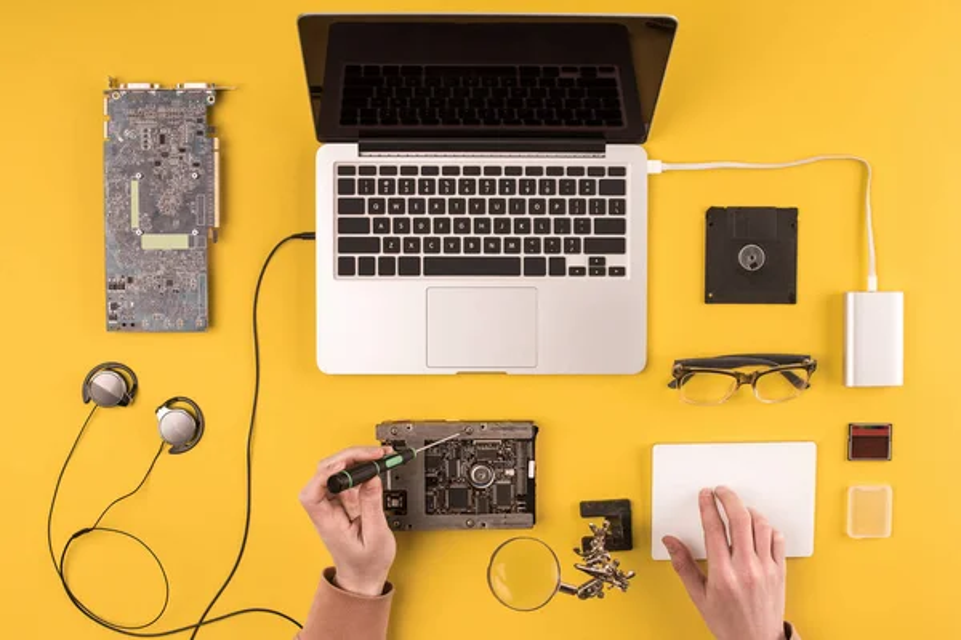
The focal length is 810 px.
[INFO] the laptop keyboard @ 482,221 longest dimension: 27.2 cm
[INFO] the laptop keyboard @ 482,221 distance from the laptop @ 481,191: 2.8 cm
[INFO] the laptop width (real): 30.5 cm
[INFO] the open hard disk drive width, estimated: 10.2 cm
